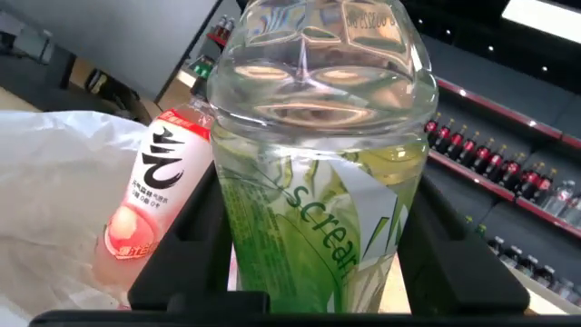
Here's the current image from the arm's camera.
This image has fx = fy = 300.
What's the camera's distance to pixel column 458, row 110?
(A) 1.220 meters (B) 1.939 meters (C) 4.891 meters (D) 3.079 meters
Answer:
(B)
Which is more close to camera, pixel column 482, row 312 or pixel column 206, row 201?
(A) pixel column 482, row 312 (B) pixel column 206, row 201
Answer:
(A)
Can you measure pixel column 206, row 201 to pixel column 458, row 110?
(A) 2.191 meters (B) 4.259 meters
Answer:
(A)
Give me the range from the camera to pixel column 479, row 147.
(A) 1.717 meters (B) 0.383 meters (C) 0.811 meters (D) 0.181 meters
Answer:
(A)
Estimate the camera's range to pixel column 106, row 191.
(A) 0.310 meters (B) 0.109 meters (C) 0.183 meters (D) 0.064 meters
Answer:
(A)
